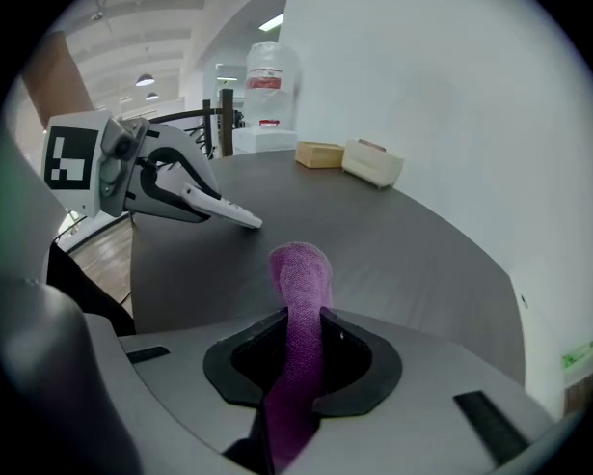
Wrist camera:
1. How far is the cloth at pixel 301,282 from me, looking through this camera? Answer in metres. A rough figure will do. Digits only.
0.10
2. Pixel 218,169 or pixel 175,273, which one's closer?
pixel 175,273
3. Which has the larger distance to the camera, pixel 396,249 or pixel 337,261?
pixel 396,249
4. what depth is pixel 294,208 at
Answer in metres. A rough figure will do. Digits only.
0.31
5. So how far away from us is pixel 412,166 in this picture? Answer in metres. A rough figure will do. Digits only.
0.44
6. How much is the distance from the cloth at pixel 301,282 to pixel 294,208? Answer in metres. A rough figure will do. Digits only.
0.23
